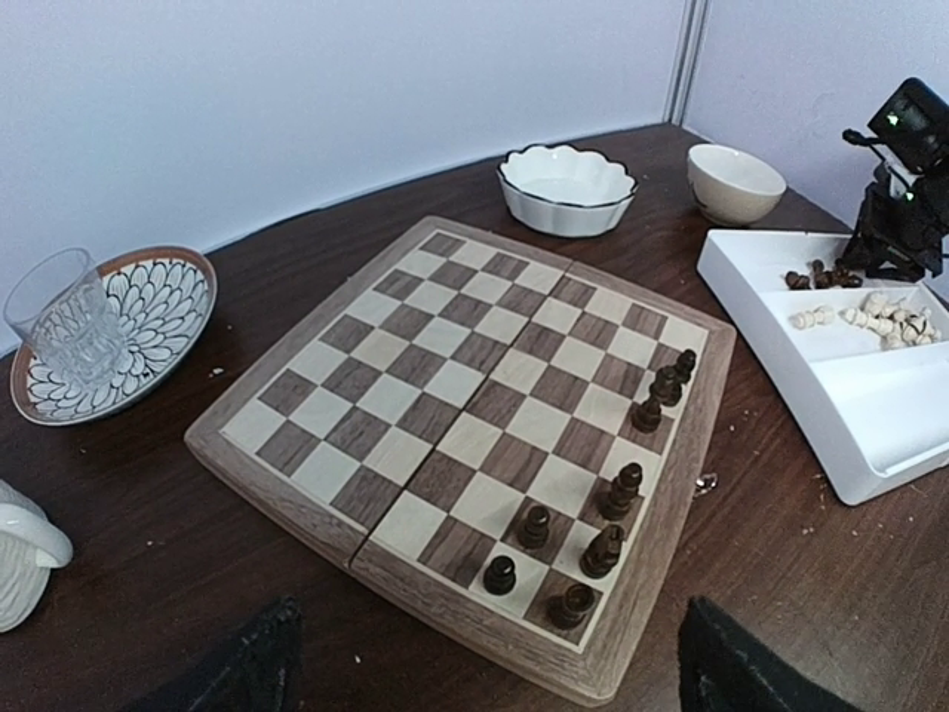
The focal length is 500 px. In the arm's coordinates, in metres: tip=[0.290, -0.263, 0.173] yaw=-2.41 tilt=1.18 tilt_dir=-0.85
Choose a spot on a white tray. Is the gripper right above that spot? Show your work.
White tray: pixel (868, 404)
Where the gripper would land: (484, 702)
Error right in the image ≈ 0.319 m
Error up in the image ≈ 0.186 m
Image right, in the arm's axes = (cos(yaw), sin(yaw)) = (cos(-2.41), sin(-2.41)) = (-0.744, -0.668)
Image up, in the arm's axes = (-sin(yaw), cos(yaw)) = (0.668, -0.744)
Move = error right × image right + error up × image up = 0.319 × (-0.744, -0.668) + 0.186 × (0.668, -0.744) = (-0.113, -0.351) m
Target = tip + move = (0.290, -0.263) + (-0.113, -0.351) = (0.177, -0.614) m
Length of the move = √((-0.113)² + (-0.351)²) = 0.369 m
Lined up (within 0.02 m)? 0.369 ≥ 0.02, so no
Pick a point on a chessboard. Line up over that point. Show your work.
Chessboard: pixel (439, 430)
Where the gripper would land: (484, 702)
Error right in the image ≈ -0.028 m
Error up in the image ≈ 0.146 m
Image right, in the arm's axes = (cos(yaw), sin(yaw)) = (cos(-2.41), sin(-2.41)) = (-0.744, -0.668)
Image up, in the arm's axes = (-sin(yaw), cos(yaw)) = (0.668, -0.744)
Move = error right × image right + error up × image up = -0.028 × (-0.744, -0.668) + 0.146 × (0.668, -0.744) = (0.118, -0.090) m
Target = tip + move = (0.290, -0.263) + (0.118, -0.090) = (0.408, -0.353) m
Length of the move = √(0.118² + (-0.090)²) = 0.148 m
Lined up to begin with (within 0.02 m)? 0.148 ≥ 0.02, so no
